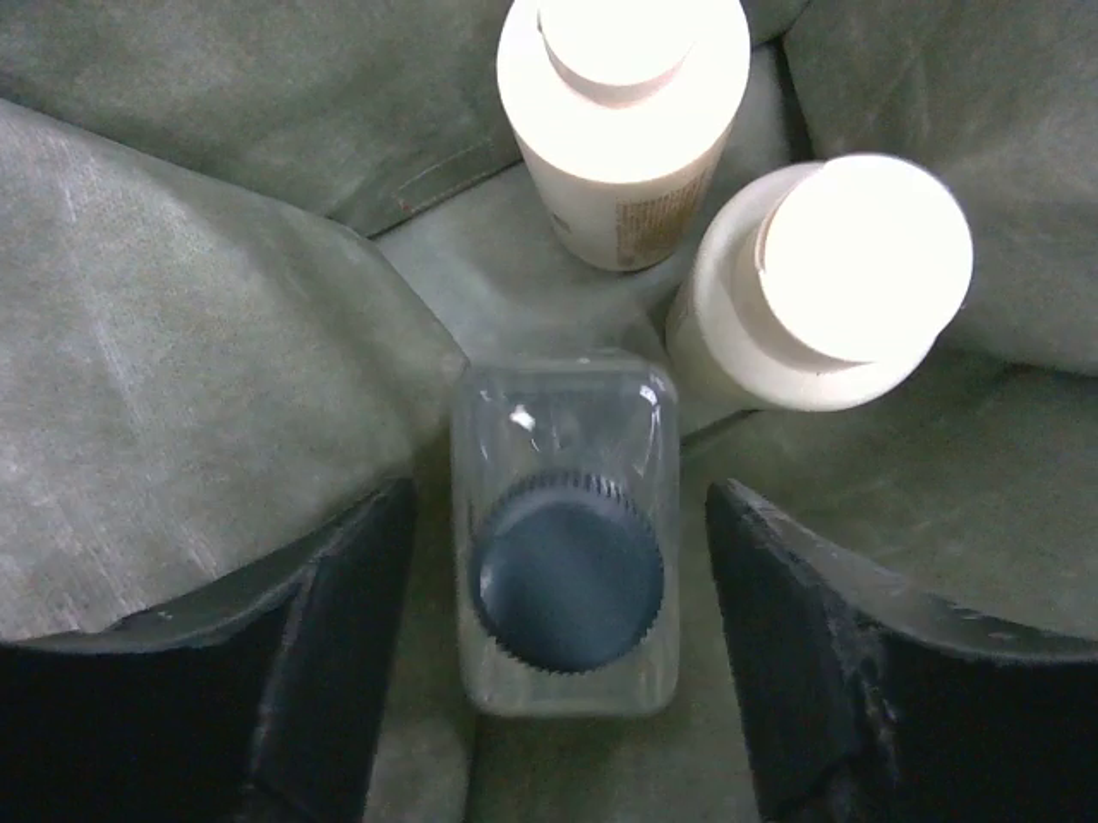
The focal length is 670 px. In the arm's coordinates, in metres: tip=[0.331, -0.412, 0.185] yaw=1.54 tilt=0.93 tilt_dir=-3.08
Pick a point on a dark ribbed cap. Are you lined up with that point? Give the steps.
Dark ribbed cap: at (563, 575)
Where the gripper would land if it went straight down: (562, 498)
Gap right in the image: about 0.005 m
Gap up in the image: about -0.010 m
Image right, in the arm's axes = (cos(yaw), sin(yaw)) = (cos(1.54), sin(1.54)) = (0.031, 1.000)
Image up, in the arm's axes = (-sin(yaw), cos(yaw)) = (-1.000, 0.031)
Move = gap right * image right + gap up * image up = 0.005 * (0.031, 1.000) + (-0.010) * (-1.000, 0.031) = (0.010, 0.005) m
New position = tip + move = (0.331, -0.412) + (0.010, 0.005) = (0.341, -0.407) m
Length of the move = sqrt(0.010^2 + 0.005^2) = 0.011 m
Lined up (within 0.02 m)? 0.011 < 0.02, so yes
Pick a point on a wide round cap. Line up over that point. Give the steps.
Wide round cap: at (620, 35)
Where the gripper would land if it went straight down: (562, 498)
Gap right in the image: about 0.014 m
Gap up in the image: about 0.107 m
Image right, in the arm's axes = (cos(yaw), sin(yaw)) = (cos(1.54), sin(1.54)) = (0.031, 1.000)
Image up, in the arm's axes = (-sin(yaw), cos(yaw)) = (-1.000, 0.031)
Move = gap right * image right + gap up * image up = 0.014 * (0.031, 1.000) + 0.107 * (-1.000, 0.031) = (-0.107, 0.017) m
New position = tip + move = (0.331, -0.412) + (-0.107, 0.017) = (0.224, -0.395) m
Length of the move = sqrt((-0.107)^2 + 0.017^2) = 0.108 m
Already lined up (within 0.02 m)? 0.108 >= 0.02, so no
